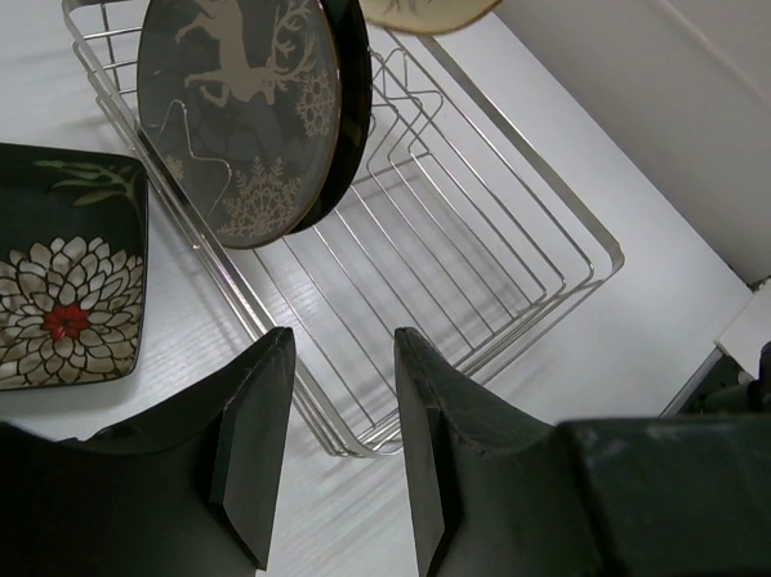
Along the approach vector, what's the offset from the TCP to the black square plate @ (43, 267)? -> 15.8 centimetres.
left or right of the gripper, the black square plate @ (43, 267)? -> Left.
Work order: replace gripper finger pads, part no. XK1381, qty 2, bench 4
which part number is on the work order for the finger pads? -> XK1381
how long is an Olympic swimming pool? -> 50 meters
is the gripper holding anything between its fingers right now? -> No, it's empty
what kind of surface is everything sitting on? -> A flat white surface
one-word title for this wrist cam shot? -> Dishrack
